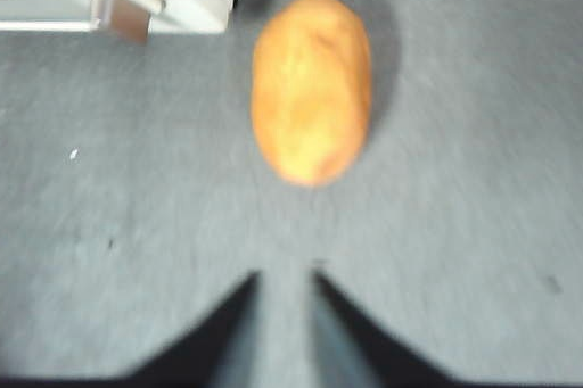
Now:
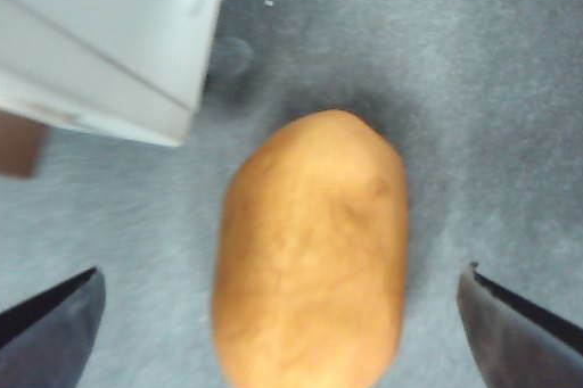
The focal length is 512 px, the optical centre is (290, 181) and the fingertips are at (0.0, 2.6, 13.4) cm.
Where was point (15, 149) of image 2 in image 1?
[136, 26]
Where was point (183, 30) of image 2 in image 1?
out of view
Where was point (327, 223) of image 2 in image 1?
[309, 47]
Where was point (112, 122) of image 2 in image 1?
[185, 0]
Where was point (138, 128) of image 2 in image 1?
[200, 7]
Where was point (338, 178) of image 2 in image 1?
[315, 22]
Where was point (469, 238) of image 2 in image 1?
[415, 74]
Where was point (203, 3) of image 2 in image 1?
out of view
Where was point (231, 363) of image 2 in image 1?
[266, 139]
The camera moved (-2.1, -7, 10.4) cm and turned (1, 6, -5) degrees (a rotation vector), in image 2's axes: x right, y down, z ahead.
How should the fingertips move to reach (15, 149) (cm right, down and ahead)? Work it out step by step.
In image 1: (136, 26)
Lens distortion: small
Corrected for the turn = (136, 26) rotated by (-1, -6, 5) degrees = (91, 15)
Disparity in y = 15 - 149 = -134 px
Pixels from centre = 15 - 181 = -166 px
Depth = (focal length × move down - pixels from centre × move ahead) / disparity = (512 × (-7) - (-166) × 10.4) / (-134) = (-3584 - (-1726.4)) / (-134) = -1857.6 / (-134) = 13.9 cm
Right of the camera = (x - centre x) × depth / focal length = (15 - 290) × 13.9 / 512 = -7.5 cm
Down from the camera = (y - centre y) × depth / focal length = (149 - 181) × 13.9 / 512 = -0.9 cm
From the fingertips = (right, down, depth) - fingertips = (-7.5, -0.9, 13.9) - (0.0, 2.6, 13.4) = (-7.5, -3.5, 0.5) cm
Between the fingers? no
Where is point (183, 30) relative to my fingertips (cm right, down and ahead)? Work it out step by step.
In image 1: out of view, so can't triangulate
Depth by eye ≈ 14.9 cm
Right of the camera = (x - centre x) × depth / focal length = (183 - 290) × 14.9 / 512 = -3.1 cm
Down from the camera = (y - centre y) × depth / focal length = (30 - 181) × 14.9 / 512 = -4.4 cm
From the fingertips = (right, down, depth) - fingertips = (-3.1, -4.4, 14.9) - (0.0, 2.6, 13.4) = (-3.1, -7.0, 1.5) cm
Between the fingers? no
